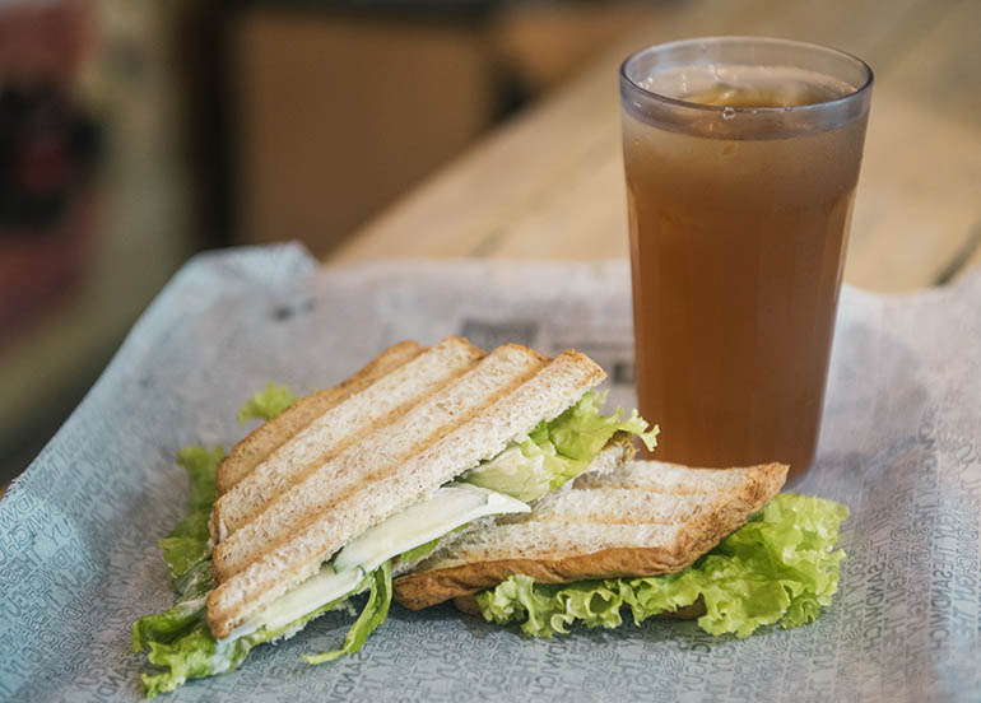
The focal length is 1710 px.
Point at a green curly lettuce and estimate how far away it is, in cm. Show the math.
Pixel: (721, 580)
Edges: (487, 620), (844, 554)
Apparent size = √((844 − 487)² + (620 − 554)²) = 363 px
True size ≈ 10.5 cm
Depth = focal length × true size ÷ apparent size = 1710 × 10.5 ÷ 363 = 49.5 cm
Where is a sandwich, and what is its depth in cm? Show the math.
Pixel: (370, 490)
Edges: (133, 632), (599, 368)
Apparent size = √((599 − 133)² + (632 − 368)²) = 536 px
True size ≈ 15.9 cm
Depth = focal length × true size ÷ apparent size = 1710 × 15.9 ÷ 536 = 50.7 cm
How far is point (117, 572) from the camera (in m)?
0.536
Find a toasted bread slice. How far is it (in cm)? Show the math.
Pixel: (391, 475)
Edges: (208, 597), (579, 353)
Apparent size = √((579 − 208)² + (597 − 353)²) = 444 px
True size ≈ 13.1 cm
Depth = focal length × true size ÷ apparent size = 1710 × 13.1 ÷ 444 = 50.5 cm
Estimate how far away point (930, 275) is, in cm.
69.8
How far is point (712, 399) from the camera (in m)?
0.558
